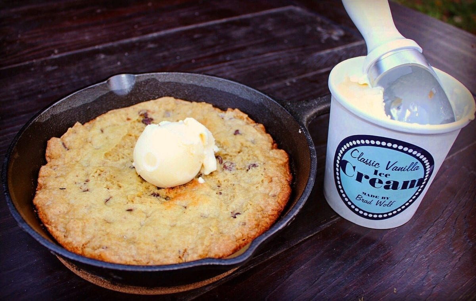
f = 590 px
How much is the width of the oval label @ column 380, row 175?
6.2 centimetres
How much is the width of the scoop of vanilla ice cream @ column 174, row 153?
5.4 centimetres
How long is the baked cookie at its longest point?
16.9 centimetres
